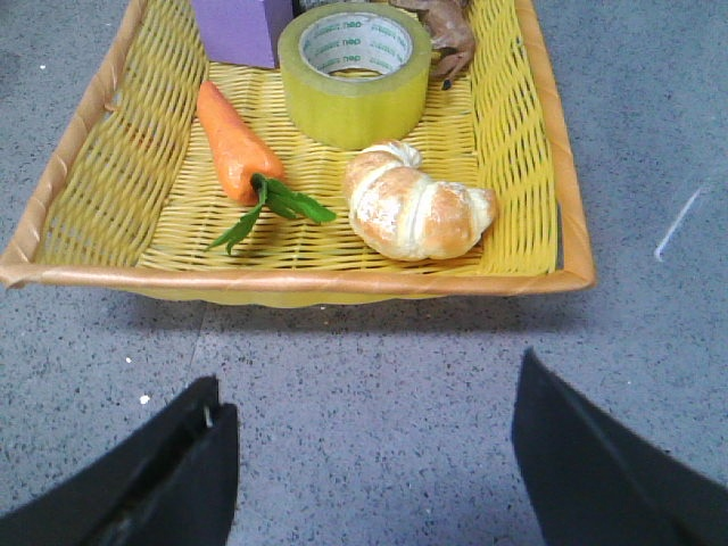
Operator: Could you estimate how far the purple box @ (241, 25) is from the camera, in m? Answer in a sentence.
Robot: The distance from the camera to the purple box @ (241, 25) is 0.433 m.
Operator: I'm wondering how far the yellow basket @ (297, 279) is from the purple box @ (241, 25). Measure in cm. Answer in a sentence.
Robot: Measured point to point, the purple box @ (241, 25) and the yellow basket @ (297, 279) are 26.0 cm apart.
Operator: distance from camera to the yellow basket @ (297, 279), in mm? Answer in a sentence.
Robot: From where the picture was taken, the yellow basket @ (297, 279) is about 266 mm away.
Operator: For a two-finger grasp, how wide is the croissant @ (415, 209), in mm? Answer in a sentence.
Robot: The physical width of the croissant @ (415, 209) comes out to 52 mm.
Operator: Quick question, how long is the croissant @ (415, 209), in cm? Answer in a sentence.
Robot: Taking its longest dimension, the croissant @ (415, 209) measures about 8.9 cm.
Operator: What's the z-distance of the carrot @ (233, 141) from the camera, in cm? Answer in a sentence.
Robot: The estimated depth of the carrot @ (233, 141) from the camera is 35.9 cm.
